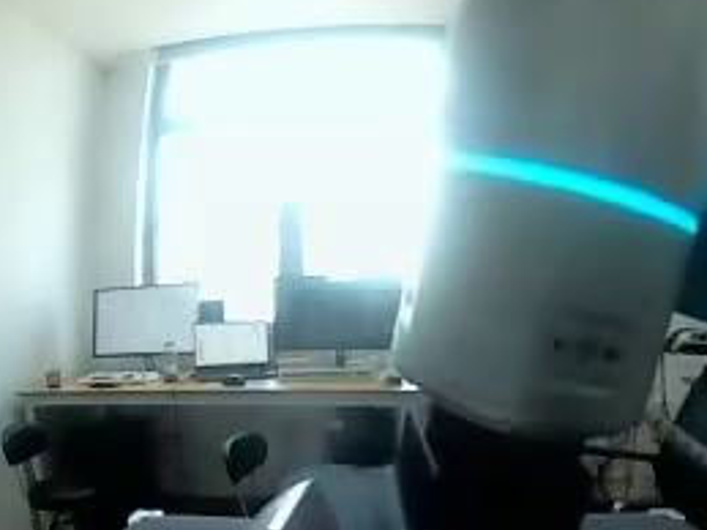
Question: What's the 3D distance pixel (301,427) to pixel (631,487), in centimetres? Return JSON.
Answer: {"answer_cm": 149}

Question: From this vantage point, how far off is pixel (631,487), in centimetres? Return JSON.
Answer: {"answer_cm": 216}

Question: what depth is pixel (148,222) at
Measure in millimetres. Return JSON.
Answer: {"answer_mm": 2979}

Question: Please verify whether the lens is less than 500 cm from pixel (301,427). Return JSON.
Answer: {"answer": true}

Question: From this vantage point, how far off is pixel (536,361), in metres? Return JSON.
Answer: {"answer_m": 0.16}

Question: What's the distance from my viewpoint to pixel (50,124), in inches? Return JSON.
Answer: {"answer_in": 100}

